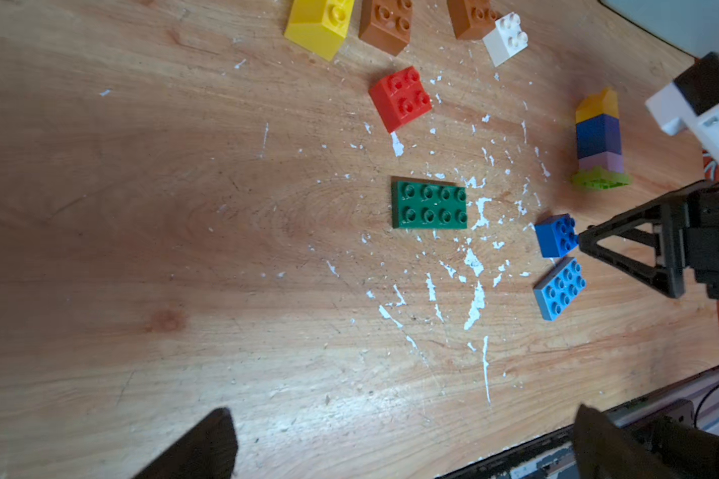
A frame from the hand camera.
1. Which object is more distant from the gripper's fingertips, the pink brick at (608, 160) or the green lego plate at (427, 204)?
The pink brick
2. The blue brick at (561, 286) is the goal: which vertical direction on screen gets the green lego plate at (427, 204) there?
Down
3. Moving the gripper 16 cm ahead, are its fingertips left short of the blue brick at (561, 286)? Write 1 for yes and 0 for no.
1
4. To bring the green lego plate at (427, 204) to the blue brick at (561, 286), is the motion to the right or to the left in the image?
Right
